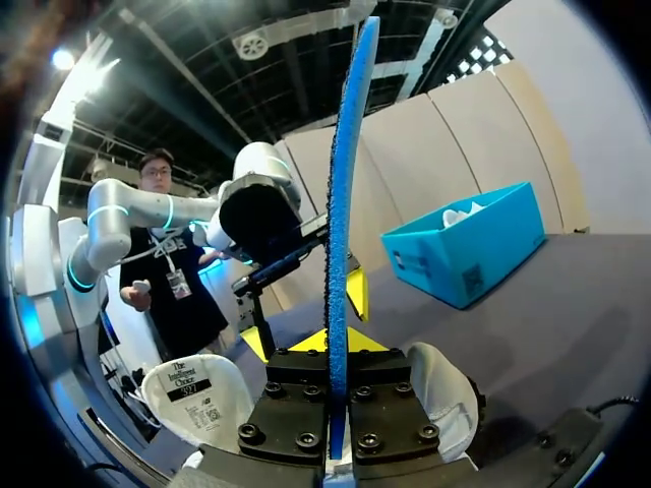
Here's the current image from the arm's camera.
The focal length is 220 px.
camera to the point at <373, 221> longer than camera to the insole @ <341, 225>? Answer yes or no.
Yes
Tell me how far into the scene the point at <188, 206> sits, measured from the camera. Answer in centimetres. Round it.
The point at <188, 206> sits 52 centimetres from the camera.
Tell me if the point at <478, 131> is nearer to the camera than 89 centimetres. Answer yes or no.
No
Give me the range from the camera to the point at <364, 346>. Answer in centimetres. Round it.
Measured from the camera, the point at <364, 346> is 9 centimetres away.
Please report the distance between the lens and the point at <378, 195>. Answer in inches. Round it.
From the lens, the point at <378, 195> is about 70 inches away.
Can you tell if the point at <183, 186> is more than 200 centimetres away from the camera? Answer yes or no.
Yes
